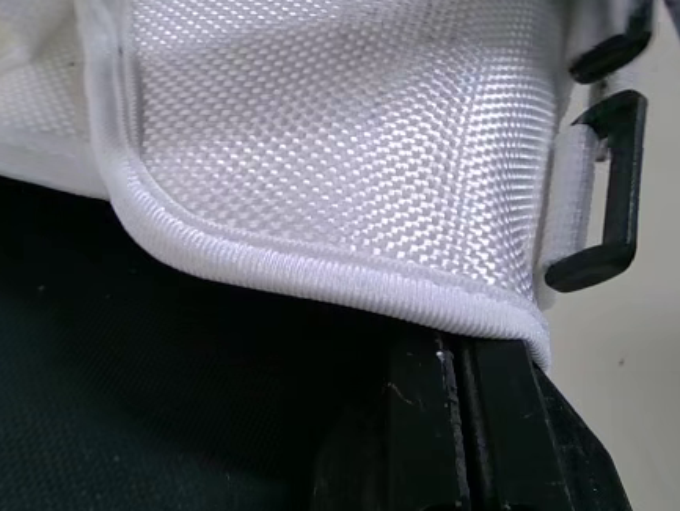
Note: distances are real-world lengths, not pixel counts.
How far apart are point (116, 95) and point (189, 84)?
0.011 m

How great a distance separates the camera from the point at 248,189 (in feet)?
0.269

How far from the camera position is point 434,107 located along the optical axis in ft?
0.295

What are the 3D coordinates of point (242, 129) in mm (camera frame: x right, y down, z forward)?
(-13, -17, 87)

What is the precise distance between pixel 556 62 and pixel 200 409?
80 millimetres

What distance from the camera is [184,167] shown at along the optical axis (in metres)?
0.086

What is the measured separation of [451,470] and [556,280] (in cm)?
3.5

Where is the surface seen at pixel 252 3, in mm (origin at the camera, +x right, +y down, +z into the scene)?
(-14, -39, 99)

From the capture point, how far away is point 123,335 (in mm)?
96

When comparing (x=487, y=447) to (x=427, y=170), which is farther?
(x=427, y=170)

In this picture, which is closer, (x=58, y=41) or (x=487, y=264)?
(x=487, y=264)

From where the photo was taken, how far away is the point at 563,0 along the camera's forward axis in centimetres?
10.8

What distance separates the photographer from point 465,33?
9.8 centimetres

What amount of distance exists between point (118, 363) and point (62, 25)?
58 mm

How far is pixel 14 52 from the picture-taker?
0.107m

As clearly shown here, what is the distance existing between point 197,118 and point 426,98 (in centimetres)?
3.3

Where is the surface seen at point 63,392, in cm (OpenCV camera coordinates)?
(-4.0, 2.0, 9.2)

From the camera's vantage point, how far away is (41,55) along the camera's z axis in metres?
0.106

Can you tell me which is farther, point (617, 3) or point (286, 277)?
point (617, 3)

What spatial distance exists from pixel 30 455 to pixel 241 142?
0.169ft

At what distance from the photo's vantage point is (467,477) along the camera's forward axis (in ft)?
0.200
